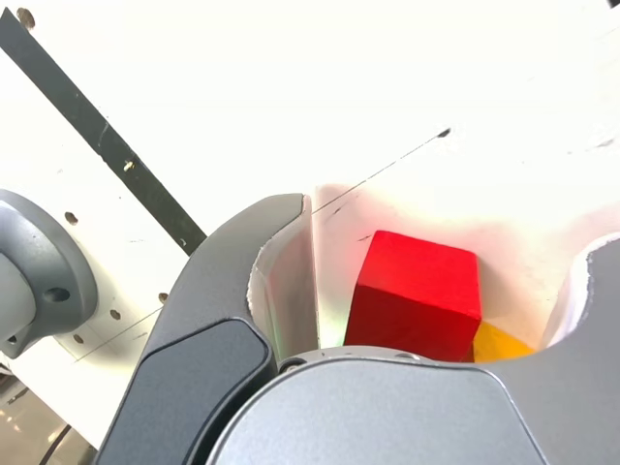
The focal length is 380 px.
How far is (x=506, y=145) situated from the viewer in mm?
127

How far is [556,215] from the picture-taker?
0.132 meters

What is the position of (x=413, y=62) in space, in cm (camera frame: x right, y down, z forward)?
(3.5, -5.6, 12.4)

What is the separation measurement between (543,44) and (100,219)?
0.215 meters

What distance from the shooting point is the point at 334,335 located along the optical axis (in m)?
0.193

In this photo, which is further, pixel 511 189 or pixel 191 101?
pixel 191 101

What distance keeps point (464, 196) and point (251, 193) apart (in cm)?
8.8

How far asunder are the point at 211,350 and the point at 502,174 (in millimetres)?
114

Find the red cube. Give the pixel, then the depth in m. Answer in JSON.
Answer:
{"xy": [421, 281], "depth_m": 0.126}

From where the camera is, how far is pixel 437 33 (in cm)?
11.8

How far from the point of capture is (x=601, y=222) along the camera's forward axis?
0.128m

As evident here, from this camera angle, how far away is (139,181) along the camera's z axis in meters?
0.187

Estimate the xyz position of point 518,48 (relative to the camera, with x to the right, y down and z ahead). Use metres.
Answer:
(0.064, -0.056, 0.113)

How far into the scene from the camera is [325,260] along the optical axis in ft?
0.568

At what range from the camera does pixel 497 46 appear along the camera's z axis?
11.5 cm

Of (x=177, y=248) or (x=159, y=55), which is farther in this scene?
(x=177, y=248)

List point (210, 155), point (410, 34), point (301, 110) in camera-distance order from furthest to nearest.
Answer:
1. point (210, 155)
2. point (301, 110)
3. point (410, 34)

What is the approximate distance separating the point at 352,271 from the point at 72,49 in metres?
0.157
